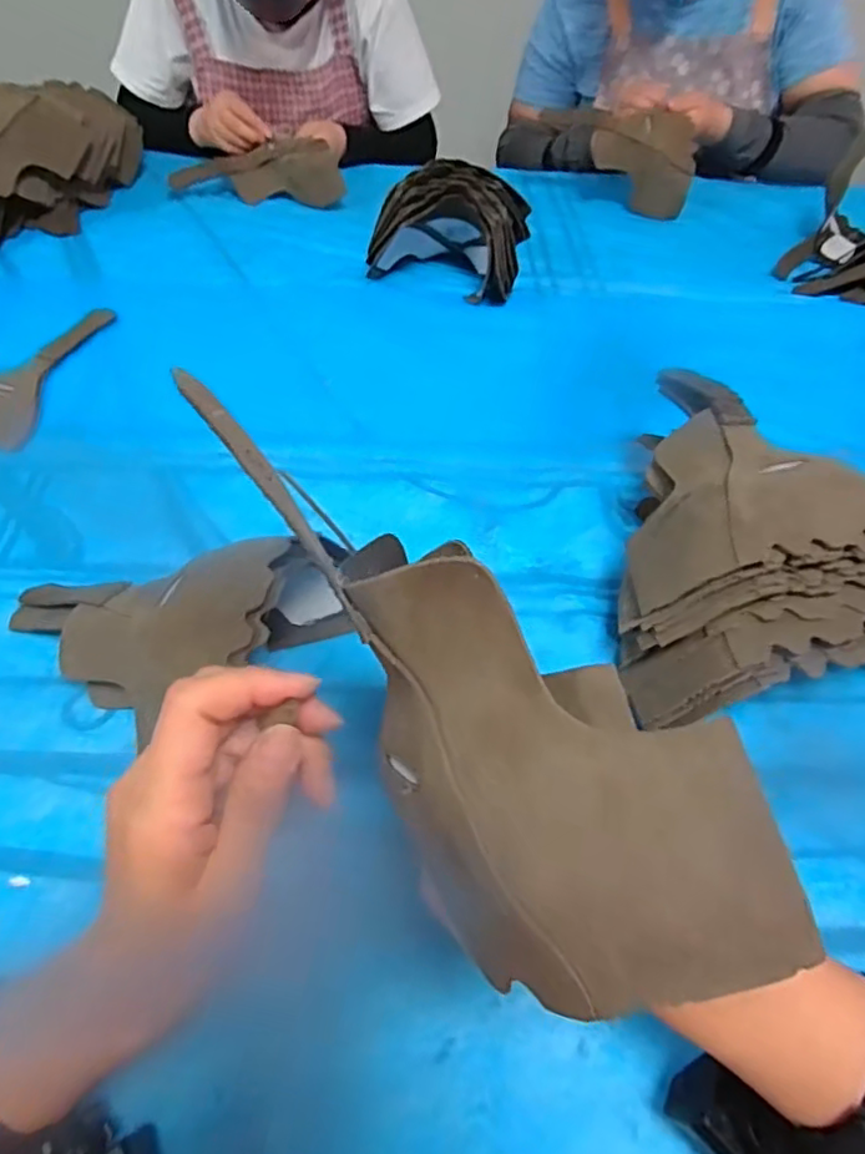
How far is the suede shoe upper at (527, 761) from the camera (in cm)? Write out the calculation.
Endpoints: (176, 372), (823, 957)
Physical size ≈ 26.6 cm
Size in the image = √((823 - 176)² + (957 - 372)²) = 872 px
Focal length ≈ 710 px
Distance from the camera = focal length · physical size / size in the image = 710 · 26.6 / 872 = 21.7 cm
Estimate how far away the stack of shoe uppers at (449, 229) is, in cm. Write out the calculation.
Endpoints: (382, 203), (527, 239)
Physical size ≈ 15.6 cm
Size in the image = √((527 - 382)² + (239 - 203)²) = 149 px
Distance from the camera = focal length · physical size / size in the image = 710 · 15.6 / 149 = 74.3 cm
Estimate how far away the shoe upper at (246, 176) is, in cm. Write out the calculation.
Endpoints: (168, 177), (345, 188)
Physical size ≈ 22.1 cm
Size in the image = √((345 - 168)² + (188 - 177)²) = 177 px
Distance from the camera = focal length · physical size / size in the image = 710 · 22.1 / 177 = 88.6 cm
